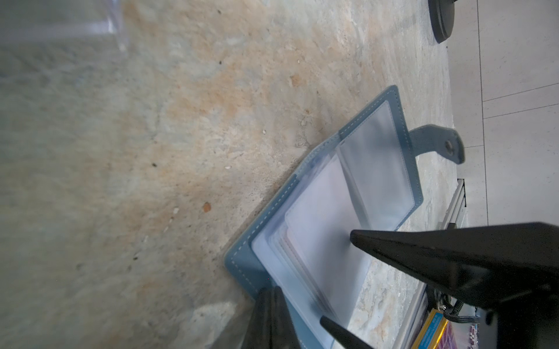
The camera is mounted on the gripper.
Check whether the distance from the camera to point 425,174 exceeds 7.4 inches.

Yes.

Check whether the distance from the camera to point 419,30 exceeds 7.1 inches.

Yes.

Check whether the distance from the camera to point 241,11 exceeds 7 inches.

No.

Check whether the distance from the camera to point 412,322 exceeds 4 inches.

Yes.

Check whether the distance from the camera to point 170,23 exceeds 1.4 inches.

Yes.

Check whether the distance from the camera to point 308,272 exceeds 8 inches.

No.

